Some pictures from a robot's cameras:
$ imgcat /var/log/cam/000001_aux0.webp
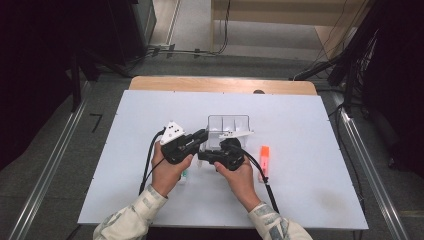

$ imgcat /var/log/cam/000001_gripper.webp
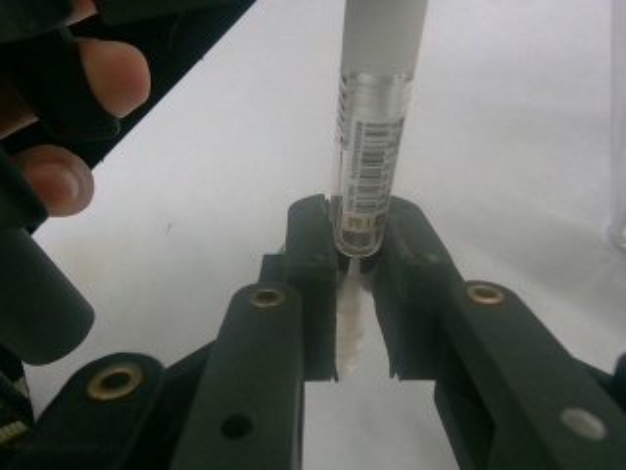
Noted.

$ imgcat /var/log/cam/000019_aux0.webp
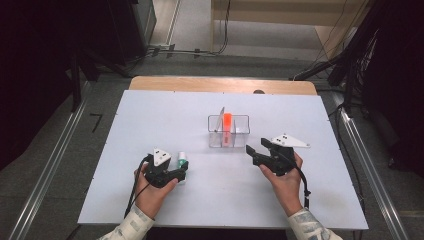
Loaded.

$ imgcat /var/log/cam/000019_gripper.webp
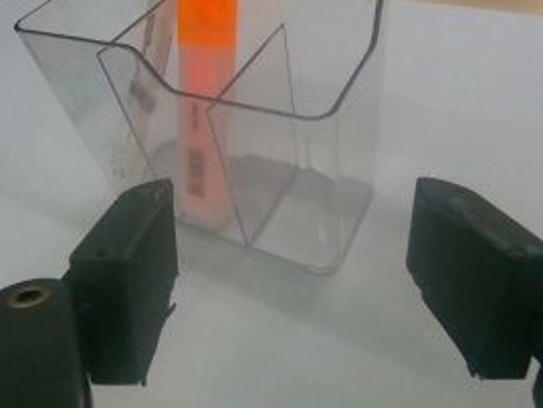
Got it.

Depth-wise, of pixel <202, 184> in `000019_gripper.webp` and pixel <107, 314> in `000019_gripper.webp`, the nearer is pixel <107, 314> in `000019_gripper.webp`.
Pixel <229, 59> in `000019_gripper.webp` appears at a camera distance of 0.176 metres.
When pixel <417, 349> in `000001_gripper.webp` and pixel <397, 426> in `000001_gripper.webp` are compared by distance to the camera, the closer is pixel <417, 349> in `000001_gripper.webp`.
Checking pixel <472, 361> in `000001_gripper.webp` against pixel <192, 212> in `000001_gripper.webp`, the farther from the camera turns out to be pixel <192, 212> in `000001_gripper.webp`.
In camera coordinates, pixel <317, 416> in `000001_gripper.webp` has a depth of 0.157 metres.
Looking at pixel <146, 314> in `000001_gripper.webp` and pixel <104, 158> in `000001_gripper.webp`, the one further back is pixel <104, 158> in `000001_gripper.webp`.
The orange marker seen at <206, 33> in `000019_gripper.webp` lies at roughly 0.172 metres from the camera.
